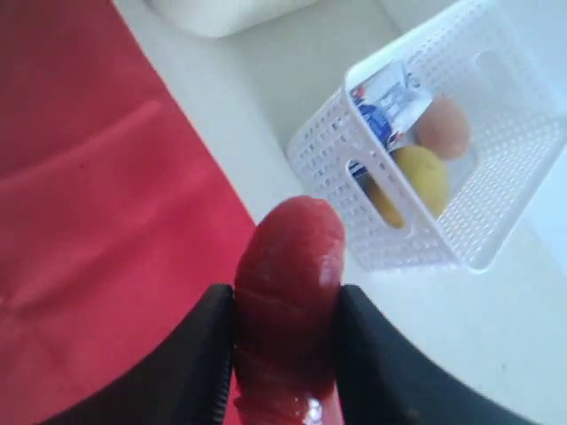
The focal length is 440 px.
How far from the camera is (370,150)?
26.0cm

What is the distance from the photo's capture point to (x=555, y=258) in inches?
17.77

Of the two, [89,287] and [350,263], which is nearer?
[89,287]

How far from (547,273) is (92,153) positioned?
0.434 meters

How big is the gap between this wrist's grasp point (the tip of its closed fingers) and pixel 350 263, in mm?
216

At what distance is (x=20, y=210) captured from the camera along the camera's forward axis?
231 millimetres

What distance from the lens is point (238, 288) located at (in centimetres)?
11.0

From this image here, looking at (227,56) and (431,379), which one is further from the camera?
(227,56)

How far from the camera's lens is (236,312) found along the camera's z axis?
10.9 cm

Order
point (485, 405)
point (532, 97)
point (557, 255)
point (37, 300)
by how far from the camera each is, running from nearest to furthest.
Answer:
point (485, 405)
point (37, 300)
point (532, 97)
point (557, 255)

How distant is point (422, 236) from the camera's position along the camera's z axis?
26.8 cm

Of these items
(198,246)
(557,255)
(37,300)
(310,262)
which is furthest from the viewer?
(557,255)

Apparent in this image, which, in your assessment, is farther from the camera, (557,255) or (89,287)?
(557,255)

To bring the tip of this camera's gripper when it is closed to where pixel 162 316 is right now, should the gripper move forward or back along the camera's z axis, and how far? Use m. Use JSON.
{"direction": "forward", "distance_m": 0.128}

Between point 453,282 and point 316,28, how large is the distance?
9.86 inches

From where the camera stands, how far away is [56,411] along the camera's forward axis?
0.697ft

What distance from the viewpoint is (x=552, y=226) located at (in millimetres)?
435

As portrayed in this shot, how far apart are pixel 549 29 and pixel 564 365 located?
0.304m

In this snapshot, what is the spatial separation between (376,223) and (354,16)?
0.225 meters

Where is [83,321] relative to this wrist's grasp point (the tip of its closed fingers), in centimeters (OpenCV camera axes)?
(-10.5, 3.3, 10.9)

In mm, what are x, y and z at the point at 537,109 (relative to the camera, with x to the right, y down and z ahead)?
(223, -74, 385)

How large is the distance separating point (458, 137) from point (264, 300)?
0.329 meters

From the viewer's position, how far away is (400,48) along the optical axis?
312mm

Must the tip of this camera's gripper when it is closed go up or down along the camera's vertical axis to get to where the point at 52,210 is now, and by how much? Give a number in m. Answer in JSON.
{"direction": "up", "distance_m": 0.025}

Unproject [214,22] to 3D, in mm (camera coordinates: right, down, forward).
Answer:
(-46, -118, 302)

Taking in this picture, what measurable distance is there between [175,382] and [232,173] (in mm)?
240

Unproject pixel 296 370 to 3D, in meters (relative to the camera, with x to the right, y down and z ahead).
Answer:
(0.003, 0.034, 0.086)
